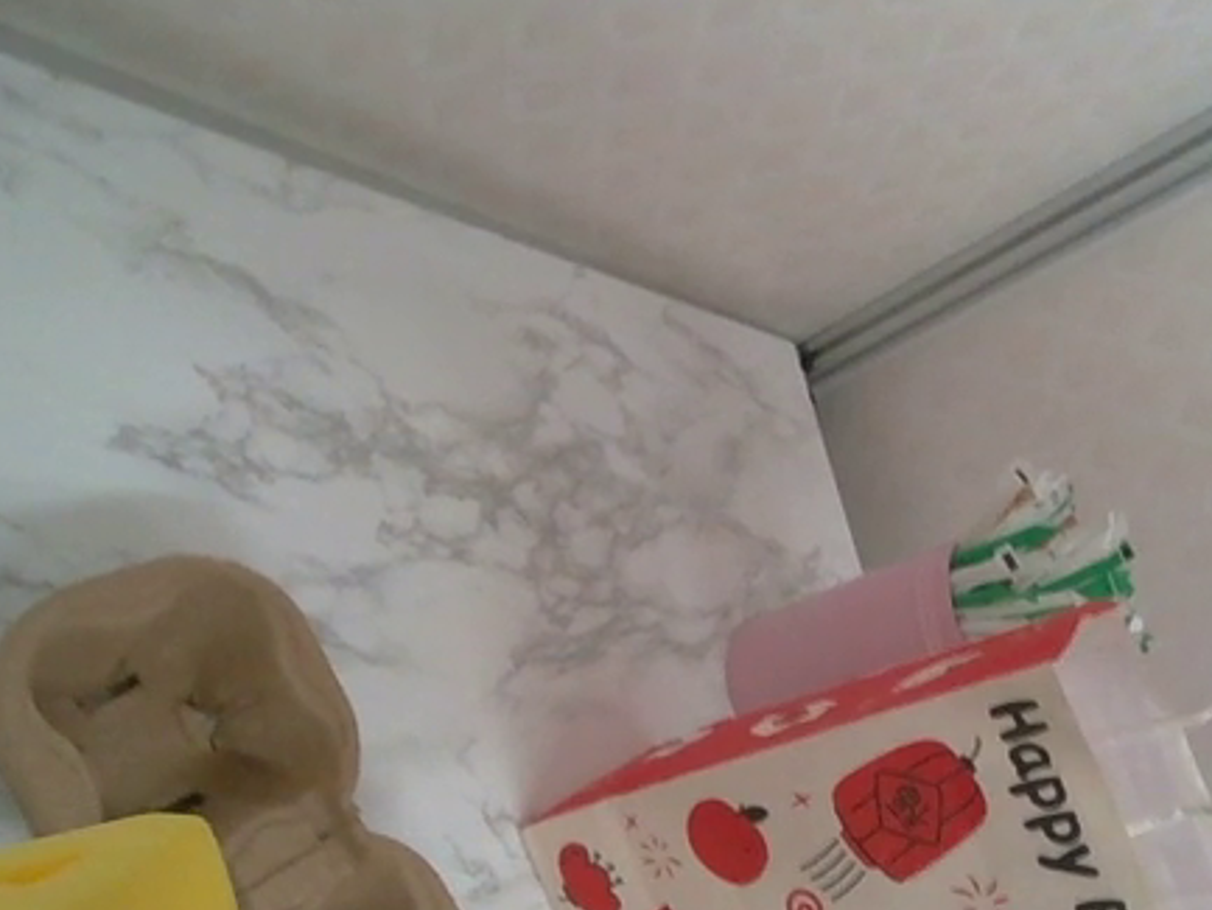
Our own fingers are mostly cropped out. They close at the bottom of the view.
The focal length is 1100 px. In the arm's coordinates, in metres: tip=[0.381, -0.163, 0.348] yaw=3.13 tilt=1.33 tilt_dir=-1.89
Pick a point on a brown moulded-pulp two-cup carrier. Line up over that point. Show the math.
Brown moulded-pulp two-cup carrier: at (166, 684)
Spot straight below the gripper: left of the image
Offset right in the image ≈ 0.048 m
Offset up in the image ≈ 0.160 m
Image right, in the arm's axes = (cos(yaw), sin(yaw)) = (cos(3.13), sin(3.13)) = (-1.000, 0.012)
Image up, in the arm's axes = (-sin(yaw), cos(yaw)) = (-0.012, -1.000)
Move = offset right × image right + offset up × image up = 0.048 × (-1.000, 0.012) + 0.160 × (-0.012, -1.000) = (-0.050, -0.159) m
Goal = tip + move = (0.381, -0.163) + (-0.050, -0.159) = (0.331, -0.322) m
Length of the move = √((-0.050)² + (-0.159)²) = 0.167 m
Lined up to begin with (within 0.02 m)? 0.167 ≥ 0.02, so no
